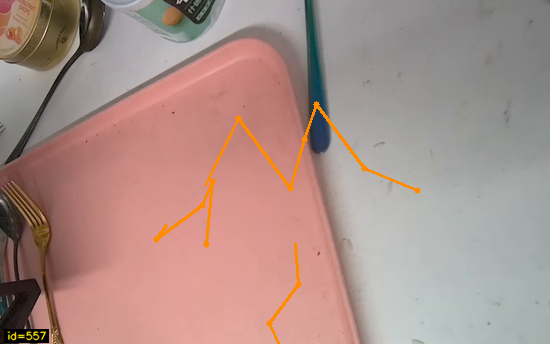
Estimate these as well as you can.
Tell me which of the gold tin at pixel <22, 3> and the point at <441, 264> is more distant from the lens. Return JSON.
{"value": "gold tin at pixel <22, 3>"}
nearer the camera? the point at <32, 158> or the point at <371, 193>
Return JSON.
{"value": "point at <371, 193>"}
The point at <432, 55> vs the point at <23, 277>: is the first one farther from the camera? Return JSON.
{"value": false}
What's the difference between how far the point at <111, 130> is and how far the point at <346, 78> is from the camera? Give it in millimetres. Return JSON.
{"value_mm": 52}
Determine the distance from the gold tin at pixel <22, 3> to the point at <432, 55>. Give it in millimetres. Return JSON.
{"value_mm": 317}
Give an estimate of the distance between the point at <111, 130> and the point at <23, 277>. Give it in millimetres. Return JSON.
{"value_mm": 183}
